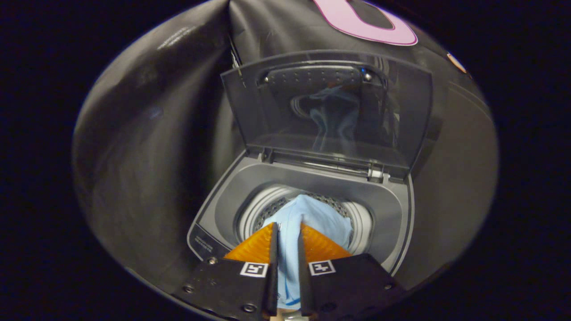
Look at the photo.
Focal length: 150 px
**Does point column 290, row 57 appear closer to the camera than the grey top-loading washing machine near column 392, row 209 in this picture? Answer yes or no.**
Yes

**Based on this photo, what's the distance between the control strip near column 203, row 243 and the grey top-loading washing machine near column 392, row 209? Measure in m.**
About 0.294 metres.

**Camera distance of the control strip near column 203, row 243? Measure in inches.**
Its depth is about 6.6 inches.

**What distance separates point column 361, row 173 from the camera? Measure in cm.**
21.7 centimetres or so.

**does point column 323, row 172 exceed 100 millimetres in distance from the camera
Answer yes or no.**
Yes

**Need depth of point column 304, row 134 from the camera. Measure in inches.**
The depth is 9.1 inches.

